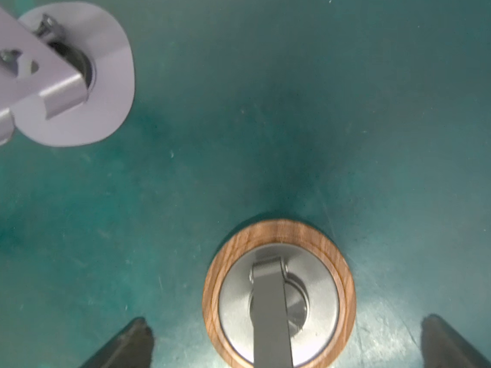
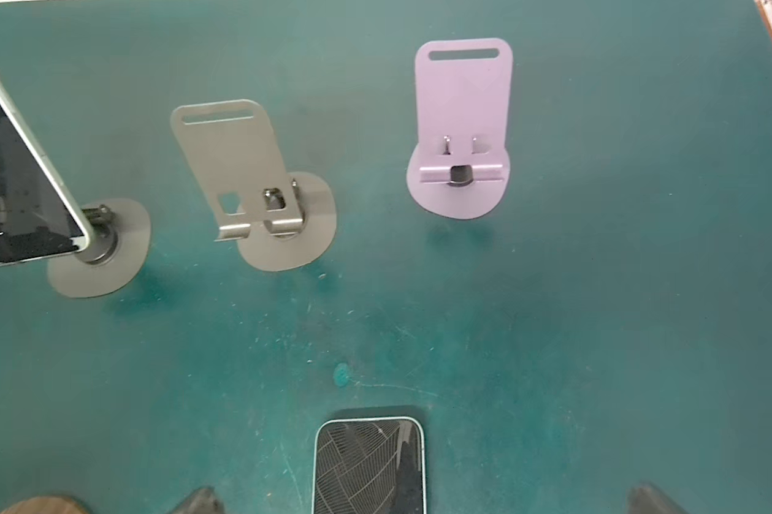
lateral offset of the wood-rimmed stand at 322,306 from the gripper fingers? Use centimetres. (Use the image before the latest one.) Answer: 2.4 cm to the right
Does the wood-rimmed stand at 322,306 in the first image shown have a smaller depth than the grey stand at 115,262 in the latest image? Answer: yes
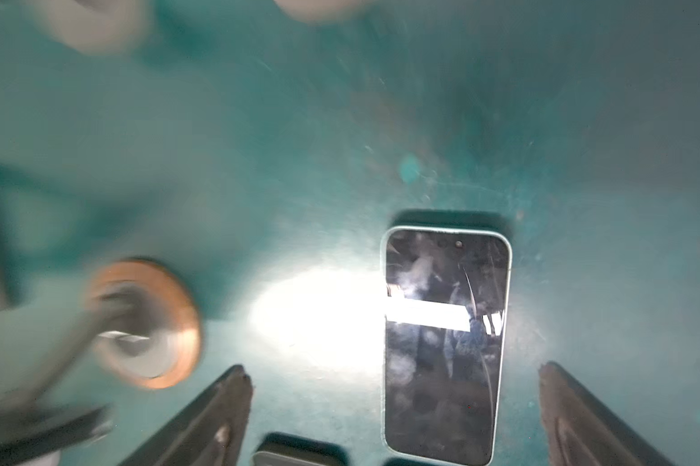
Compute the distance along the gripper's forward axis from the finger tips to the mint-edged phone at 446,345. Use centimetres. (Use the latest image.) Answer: roughly 6.9 cm
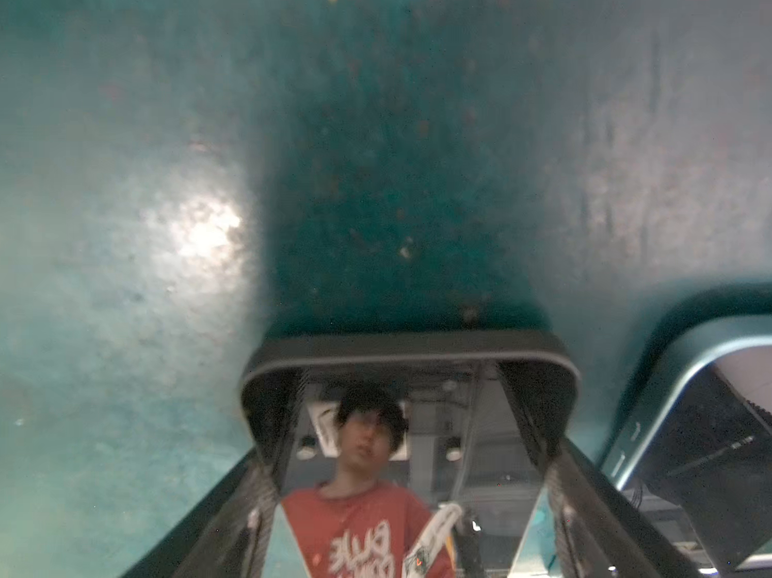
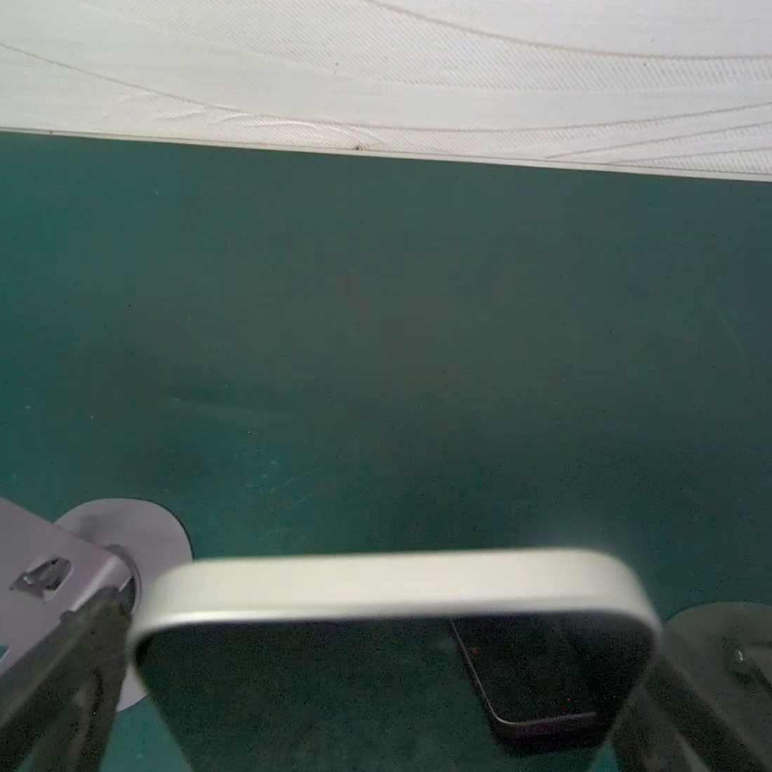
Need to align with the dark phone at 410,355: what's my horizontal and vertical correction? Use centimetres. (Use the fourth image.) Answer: 0.1 cm to the right, then 4.0 cm up
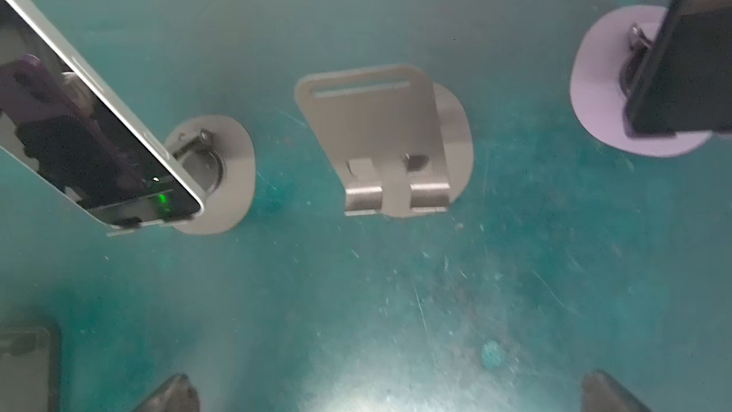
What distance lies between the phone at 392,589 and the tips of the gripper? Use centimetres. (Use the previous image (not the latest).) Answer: roughly 4.3 cm
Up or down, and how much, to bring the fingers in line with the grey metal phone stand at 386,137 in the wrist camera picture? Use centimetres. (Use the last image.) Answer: 1.9 cm up
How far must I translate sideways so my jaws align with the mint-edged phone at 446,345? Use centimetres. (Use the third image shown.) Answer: 3.4 cm to the right
